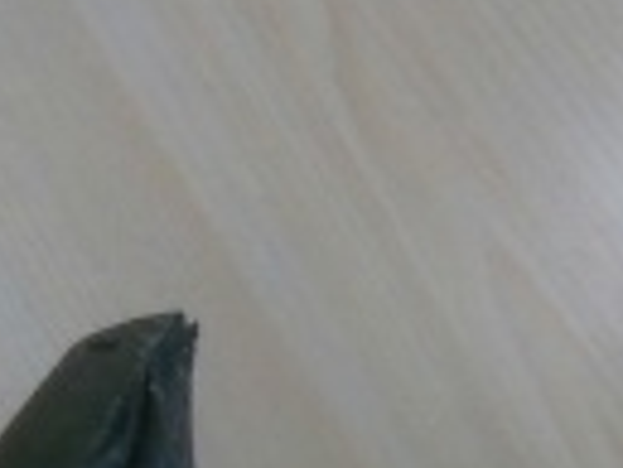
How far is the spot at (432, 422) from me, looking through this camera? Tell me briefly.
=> 0.216 m or so.
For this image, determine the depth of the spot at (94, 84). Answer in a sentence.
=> That's 0.225 m.
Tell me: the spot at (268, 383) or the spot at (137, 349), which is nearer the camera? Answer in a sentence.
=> The spot at (137, 349) sits closer.
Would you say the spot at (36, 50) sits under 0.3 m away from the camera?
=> yes
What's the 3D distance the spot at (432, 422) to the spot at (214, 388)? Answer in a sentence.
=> I get 0.048 m.
